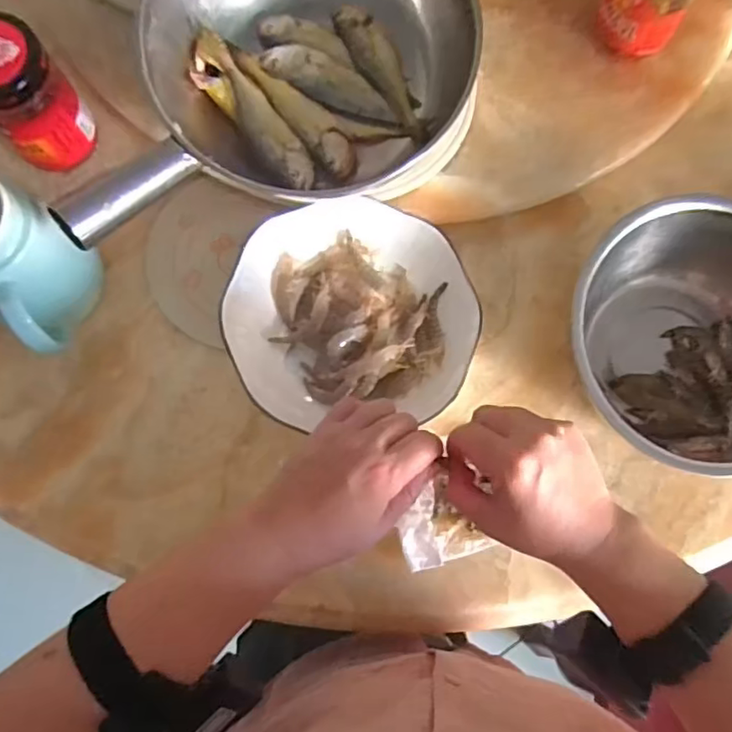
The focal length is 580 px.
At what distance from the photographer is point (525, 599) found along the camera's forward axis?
0.43m

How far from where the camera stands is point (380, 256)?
1.623 feet

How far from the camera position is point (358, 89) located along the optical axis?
1.596 feet

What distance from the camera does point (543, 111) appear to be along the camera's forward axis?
50.5 cm

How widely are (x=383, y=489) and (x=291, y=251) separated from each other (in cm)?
23.8

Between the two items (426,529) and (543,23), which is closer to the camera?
(426,529)

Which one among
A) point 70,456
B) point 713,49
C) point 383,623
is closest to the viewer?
point 383,623

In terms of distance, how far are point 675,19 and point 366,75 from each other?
25.2 centimetres

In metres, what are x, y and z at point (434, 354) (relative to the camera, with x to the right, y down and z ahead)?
(0.058, -0.007, 0.471)

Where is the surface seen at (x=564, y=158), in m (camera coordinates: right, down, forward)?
(0.170, -0.171, 0.496)

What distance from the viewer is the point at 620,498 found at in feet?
1.48

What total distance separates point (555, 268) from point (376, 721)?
15.40 inches

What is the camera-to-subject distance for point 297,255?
19.25 inches

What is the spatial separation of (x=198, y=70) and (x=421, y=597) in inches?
17.50

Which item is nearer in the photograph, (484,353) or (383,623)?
(383,623)

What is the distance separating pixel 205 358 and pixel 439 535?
0.24 meters

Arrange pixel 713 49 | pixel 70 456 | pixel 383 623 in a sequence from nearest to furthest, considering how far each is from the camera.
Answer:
pixel 383 623
pixel 70 456
pixel 713 49

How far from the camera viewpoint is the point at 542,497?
30.6 centimetres

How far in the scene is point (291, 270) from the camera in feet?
1.59

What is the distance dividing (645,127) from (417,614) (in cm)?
45.7

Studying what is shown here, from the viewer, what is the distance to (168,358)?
1.624 feet

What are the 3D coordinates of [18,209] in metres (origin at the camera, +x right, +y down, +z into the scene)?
(-0.220, -0.097, 0.411)
